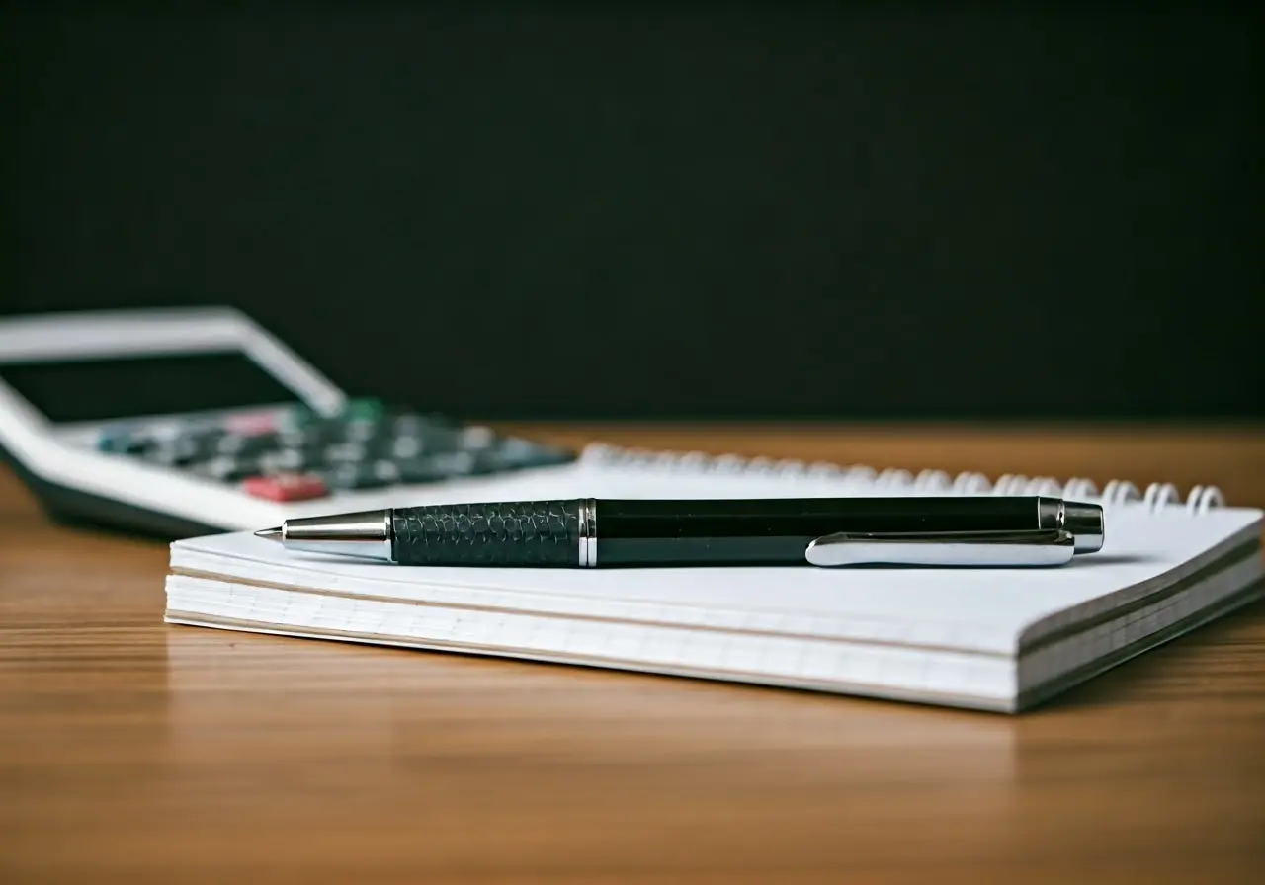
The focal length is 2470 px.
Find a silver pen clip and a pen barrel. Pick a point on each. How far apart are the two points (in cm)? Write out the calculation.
Silver pen clip: pixel (947, 549), depth ≈ 41.2 cm
Pen barrel: pixel (789, 526), depth ≈ 41.5 cm
Offset across the image ≈ 2.6 cm
Depth offset = 41.5 − 41.2 = 0.3 cm
Straight-line distance = √(offset across the image² + depth offset²) = √(2.6² + 0.3²) = 2.6 cm
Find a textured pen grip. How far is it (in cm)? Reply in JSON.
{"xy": [488, 533], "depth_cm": 41.8}
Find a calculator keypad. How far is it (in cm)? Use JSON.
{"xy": [329, 449], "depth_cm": 55.1}
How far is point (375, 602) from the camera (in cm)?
41.4
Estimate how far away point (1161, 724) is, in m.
0.37
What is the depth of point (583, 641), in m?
0.40
